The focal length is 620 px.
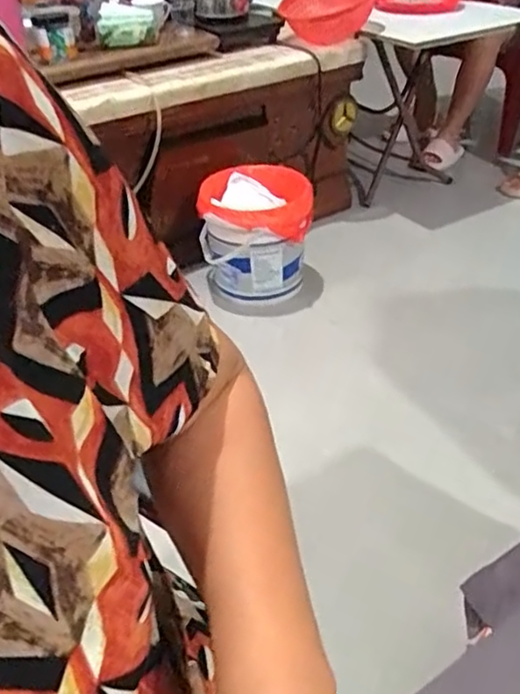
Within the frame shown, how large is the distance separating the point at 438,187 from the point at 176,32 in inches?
41.86

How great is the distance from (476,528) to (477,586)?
0.32 metres

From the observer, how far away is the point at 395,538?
112.3 cm

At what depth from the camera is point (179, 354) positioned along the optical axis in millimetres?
304

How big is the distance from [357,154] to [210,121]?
2.653 feet

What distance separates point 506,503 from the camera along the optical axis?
1064mm

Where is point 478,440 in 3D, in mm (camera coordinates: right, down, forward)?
(622, 265, 1744)

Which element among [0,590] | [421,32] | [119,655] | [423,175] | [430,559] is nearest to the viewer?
[0,590]

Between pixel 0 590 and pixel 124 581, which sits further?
pixel 124 581

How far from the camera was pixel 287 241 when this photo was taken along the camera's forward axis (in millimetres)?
1556

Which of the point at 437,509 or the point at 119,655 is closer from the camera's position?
the point at 119,655

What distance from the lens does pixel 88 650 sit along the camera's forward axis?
21.7cm

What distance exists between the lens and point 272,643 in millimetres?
282

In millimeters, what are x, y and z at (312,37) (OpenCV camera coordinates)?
(148, -866, 1762)

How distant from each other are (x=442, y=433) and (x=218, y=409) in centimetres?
93.2

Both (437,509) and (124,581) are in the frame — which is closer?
(124,581)

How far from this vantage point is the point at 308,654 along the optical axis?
0.934 feet

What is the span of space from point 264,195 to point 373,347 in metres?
0.55

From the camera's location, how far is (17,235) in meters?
0.21

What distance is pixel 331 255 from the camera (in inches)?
75.10

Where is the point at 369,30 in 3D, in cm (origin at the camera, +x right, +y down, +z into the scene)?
(33.2, -95.7, 190.3)

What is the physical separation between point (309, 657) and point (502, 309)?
1577mm

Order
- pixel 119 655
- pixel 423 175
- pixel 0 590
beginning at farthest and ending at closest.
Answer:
pixel 423 175
pixel 119 655
pixel 0 590
